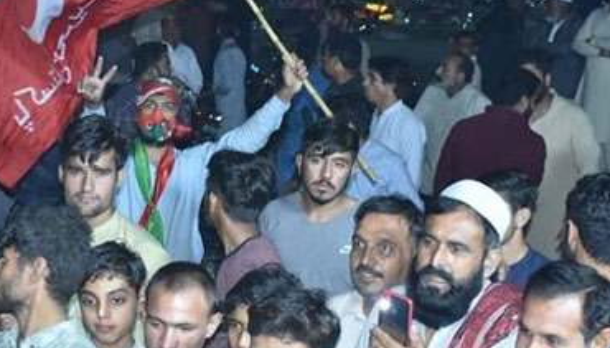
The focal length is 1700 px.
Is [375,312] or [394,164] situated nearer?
[375,312]

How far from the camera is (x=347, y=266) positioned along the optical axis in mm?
7377

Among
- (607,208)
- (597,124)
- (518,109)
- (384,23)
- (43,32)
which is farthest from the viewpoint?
(384,23)

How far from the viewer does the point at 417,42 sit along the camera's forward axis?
24.2 meters

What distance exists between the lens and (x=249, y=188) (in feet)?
23.2

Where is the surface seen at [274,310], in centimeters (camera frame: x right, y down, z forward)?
(-9, 40, 495)

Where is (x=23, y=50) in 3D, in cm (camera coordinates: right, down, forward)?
(-131, -57, 787)

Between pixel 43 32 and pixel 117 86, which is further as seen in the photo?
pixel 117 86

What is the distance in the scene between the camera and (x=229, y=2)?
51.5 feet

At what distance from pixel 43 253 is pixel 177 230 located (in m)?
2.54

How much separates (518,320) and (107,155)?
240 centimetres

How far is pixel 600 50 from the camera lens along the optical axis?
13340 mm

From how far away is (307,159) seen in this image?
7493 mm

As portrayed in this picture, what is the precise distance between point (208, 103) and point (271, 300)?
8142mm

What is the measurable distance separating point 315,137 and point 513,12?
7.81m

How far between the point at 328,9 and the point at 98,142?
777 cm

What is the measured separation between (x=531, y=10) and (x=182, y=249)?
39.7ft

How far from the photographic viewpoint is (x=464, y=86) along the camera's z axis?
36.5ft

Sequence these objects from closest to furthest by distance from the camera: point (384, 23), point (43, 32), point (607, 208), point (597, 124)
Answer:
point (607, 208) → point (43, 32) → point (597, 124) → point (384, 23)

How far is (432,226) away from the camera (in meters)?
5.89

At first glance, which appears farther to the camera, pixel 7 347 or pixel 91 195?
pixel 91 195

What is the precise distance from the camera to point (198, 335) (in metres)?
5.45

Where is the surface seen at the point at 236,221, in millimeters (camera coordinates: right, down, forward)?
(-288, 201, 7134)
